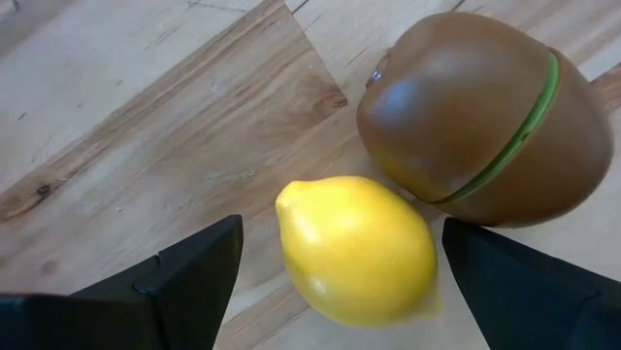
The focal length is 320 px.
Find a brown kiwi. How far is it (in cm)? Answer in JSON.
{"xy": [486, 116], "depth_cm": 7.3}
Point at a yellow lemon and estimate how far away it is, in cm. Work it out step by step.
Location: (354, 247)
Opposite edges: (349, 176), (366, 325)
Apparent size = √((366 − 349)² + (325 − 176)²) = 150 px
True size ≈ 4.3 cm
Depth = focal length × true size / apparent size = 320 × 4.3 / 150 = 9.2 cm
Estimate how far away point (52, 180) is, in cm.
10.6
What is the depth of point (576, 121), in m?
0.07
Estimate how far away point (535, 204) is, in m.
0.08
